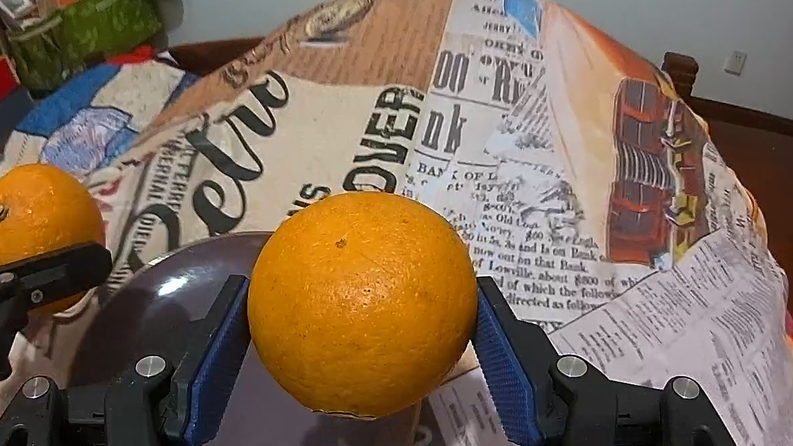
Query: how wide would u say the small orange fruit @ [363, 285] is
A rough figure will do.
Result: About 56 mm.
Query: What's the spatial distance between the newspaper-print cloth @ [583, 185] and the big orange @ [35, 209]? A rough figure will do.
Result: About 332 mm.
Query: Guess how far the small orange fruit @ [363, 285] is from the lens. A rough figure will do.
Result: About 88 mm.
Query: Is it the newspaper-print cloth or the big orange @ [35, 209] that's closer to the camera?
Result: The big orange.
